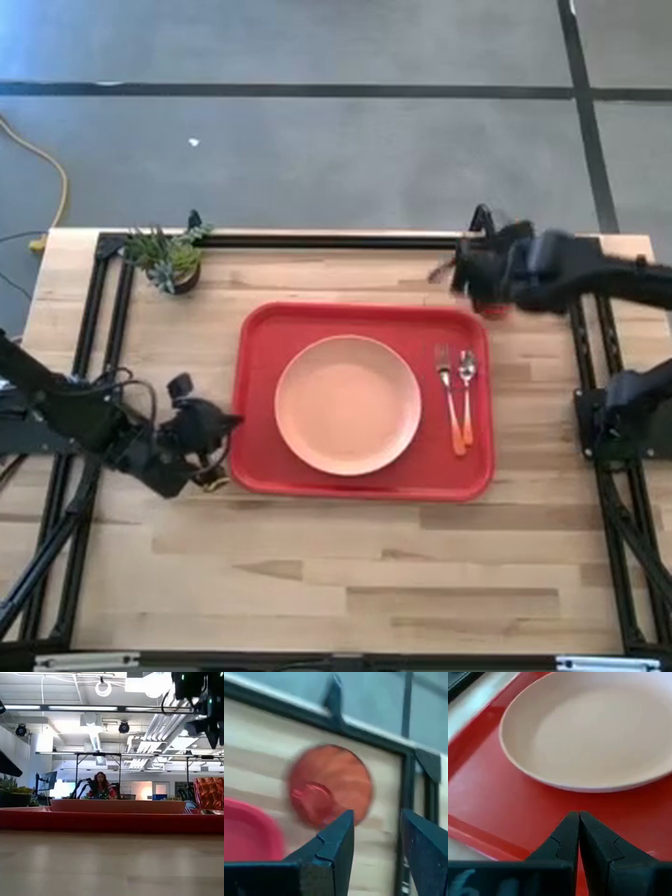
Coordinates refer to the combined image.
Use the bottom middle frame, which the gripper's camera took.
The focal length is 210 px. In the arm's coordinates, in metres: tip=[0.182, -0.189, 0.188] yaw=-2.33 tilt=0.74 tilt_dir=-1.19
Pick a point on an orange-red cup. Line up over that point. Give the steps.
Orange-red cup: pixel (330, 791)
Going straight down, the gripper lands at: (313, 835)
Error right in the image ~ 0.019 m
Error up in the image ~ 0.065 m
Image right, in the arm's axes = (cos(yaw), sin(yaw)) = (cos(-2.33), sin(-2.33)) = (-0.688, -0.725)
Image up, in the arm's axes = (-sin(yaw), cos(yaw)) = (0.725, -0.688)
Move = error right * image right + error up * image up = 0.019 * (-0.688, -0.725) + 0.065 * (0.725, -0.688) = (0.034, -0.058) m
Goal = tip + move = (0.182, -0.189) + (0.034, -0.058) = (0.216, -0.247) m
Distance to move = sqrt(0.034**2 + (-0.058)**2) = 0.067 m
Lined up before the move (within 0.02 m)? 0.067 >= 0.02, so no
